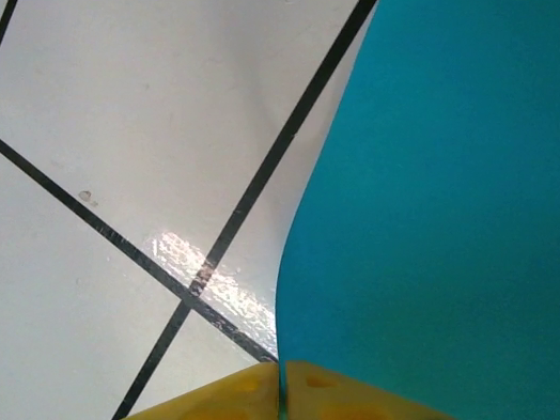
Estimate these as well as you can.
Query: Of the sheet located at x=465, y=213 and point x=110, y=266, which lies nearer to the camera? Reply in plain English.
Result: Measured from the camera, the closer of the sheet located at x=465, y=213 and point x=110, y=266 is the sheet located at x=465, y=213.
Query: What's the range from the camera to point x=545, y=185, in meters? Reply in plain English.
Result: Point x=545, y=185 lies at roughly 0.084 m from the camera.
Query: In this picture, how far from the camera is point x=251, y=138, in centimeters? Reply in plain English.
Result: Point x=251, y=138 appears at a camera distance of 11.0 cm.
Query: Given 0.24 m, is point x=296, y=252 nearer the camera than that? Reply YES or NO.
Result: YES
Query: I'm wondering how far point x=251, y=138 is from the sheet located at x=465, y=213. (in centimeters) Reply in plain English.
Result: The vector from the sheet located at x=465, y=213 to point x=251, y=138 has a length of 5.4 cm.
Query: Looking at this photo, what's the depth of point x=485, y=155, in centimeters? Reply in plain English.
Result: The distance from the camera to point x=485, y=155 is 8.8 cm.
